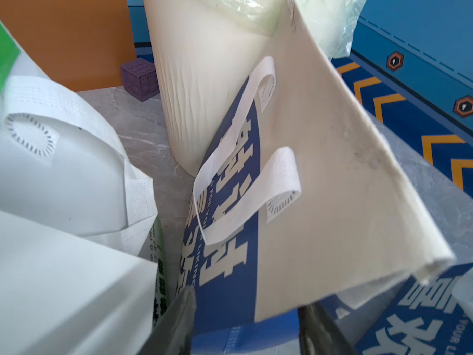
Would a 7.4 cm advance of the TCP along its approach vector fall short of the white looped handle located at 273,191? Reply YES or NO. NO
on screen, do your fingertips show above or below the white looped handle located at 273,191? below
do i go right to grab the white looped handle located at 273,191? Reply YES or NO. YES
